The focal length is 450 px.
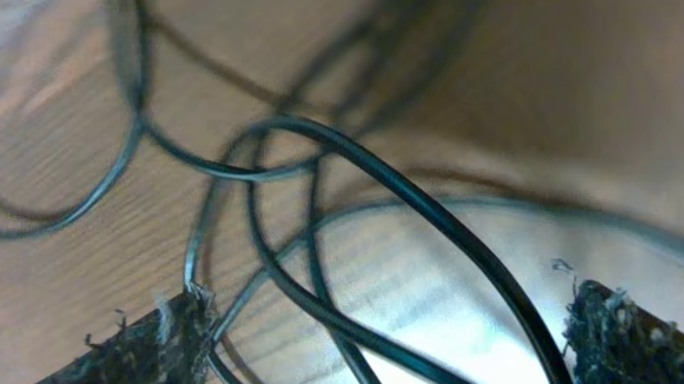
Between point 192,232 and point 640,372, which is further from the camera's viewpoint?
point 192,232

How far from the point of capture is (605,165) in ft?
0.466

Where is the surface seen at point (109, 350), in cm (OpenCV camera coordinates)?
(-3.5, 2.4, 7.2)

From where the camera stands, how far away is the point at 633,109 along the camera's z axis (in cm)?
13.8

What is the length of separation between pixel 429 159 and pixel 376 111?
2.7 cm

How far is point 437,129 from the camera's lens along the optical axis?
160 mm

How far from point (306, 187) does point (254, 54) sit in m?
0.057

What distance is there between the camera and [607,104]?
140 millimetres

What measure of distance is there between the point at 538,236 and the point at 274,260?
0.102m

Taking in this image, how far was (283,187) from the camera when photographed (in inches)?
7.20

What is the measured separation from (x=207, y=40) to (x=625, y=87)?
15.9cm

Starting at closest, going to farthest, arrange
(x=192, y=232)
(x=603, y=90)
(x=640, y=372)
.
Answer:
(x=640, y=372), (x=603, y=90), (x=192, y=232)

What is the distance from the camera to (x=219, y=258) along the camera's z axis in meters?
0.197

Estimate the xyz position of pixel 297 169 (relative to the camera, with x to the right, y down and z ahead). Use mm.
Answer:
(-17, -9, 180)

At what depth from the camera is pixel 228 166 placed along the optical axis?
7.48 inches

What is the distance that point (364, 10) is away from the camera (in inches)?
6.45

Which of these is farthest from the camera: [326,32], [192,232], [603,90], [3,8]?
[3,8]

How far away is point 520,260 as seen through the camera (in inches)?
6.10

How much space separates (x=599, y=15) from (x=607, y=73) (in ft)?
0.063

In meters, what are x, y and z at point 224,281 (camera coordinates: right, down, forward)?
(-0.050, 0.038, 0.197)

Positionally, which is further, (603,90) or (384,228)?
(384,228)

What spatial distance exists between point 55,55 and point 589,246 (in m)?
0.242

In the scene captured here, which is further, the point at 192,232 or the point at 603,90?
the point at 192,232
